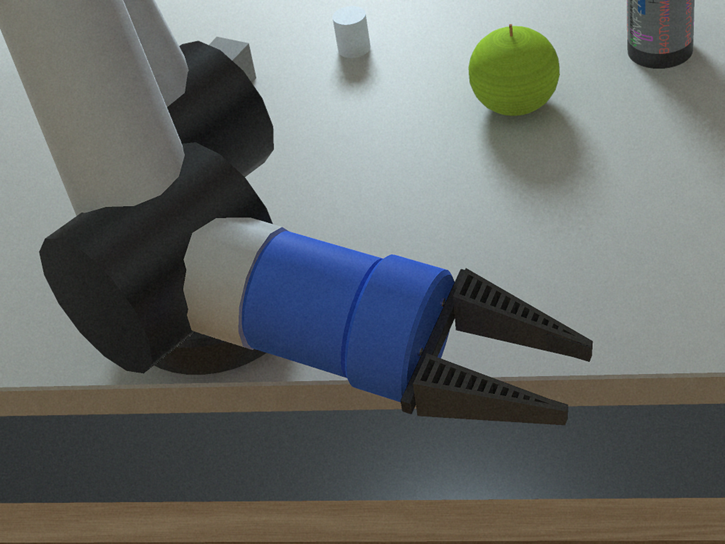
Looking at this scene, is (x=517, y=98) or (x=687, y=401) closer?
(x=687, y=401)

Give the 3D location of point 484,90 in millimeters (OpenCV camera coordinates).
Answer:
(97, -144, 1168)

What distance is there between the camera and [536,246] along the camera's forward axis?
1079mm

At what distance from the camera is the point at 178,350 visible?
100.8cm

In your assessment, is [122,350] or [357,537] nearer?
[357,537]

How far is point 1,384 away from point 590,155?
1.569 ft

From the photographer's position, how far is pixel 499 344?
3.316 ft

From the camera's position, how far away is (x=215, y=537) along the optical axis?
22.78 inches

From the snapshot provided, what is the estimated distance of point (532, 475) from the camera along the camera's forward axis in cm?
180.1

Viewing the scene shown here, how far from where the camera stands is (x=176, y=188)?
84.1 cm

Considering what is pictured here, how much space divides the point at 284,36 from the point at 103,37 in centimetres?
50.4

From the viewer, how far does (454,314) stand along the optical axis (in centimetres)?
82.9

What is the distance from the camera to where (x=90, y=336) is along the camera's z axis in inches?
34.56

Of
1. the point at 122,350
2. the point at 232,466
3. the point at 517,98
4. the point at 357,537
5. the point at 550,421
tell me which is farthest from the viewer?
the point at 232,466

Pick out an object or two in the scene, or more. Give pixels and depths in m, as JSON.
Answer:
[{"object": "cylinder", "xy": [351, 32], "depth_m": 1.274}]

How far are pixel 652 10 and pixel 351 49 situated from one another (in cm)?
26.3

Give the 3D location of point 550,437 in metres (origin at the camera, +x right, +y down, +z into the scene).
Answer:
(0.235, 0.207, 1.842)

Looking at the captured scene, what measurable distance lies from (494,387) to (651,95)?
0.48m
